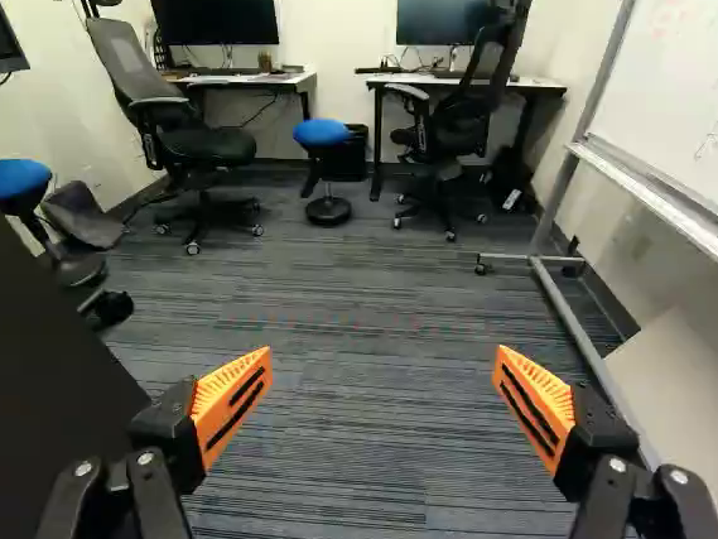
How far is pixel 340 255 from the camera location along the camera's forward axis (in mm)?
1787

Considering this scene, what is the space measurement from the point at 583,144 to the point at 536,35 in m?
1.53

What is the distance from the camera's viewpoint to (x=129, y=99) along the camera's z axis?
146.6cm

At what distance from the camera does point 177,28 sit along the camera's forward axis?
83.99 inches

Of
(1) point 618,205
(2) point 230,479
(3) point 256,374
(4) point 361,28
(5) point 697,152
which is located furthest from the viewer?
(4) point 361,28

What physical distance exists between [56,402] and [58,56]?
221.7 centimetres

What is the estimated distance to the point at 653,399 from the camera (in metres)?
0.87

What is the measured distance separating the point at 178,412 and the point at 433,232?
1962 millimetres

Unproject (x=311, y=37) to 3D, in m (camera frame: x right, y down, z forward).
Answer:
(-0.348, -1.703, 2.324)

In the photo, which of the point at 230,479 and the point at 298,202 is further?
the point at 298,202

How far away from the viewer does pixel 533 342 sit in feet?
4.06

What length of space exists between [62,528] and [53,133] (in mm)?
2469

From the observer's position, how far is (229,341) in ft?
4.24

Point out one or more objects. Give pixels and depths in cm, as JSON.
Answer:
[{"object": "blue-seated stool", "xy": [321, 133], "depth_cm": 173.4}]

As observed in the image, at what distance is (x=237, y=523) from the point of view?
0.79 m

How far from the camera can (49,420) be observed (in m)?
0.49

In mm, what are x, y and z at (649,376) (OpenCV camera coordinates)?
(949, 349, 900)

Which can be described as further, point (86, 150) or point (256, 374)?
point (86, 150)
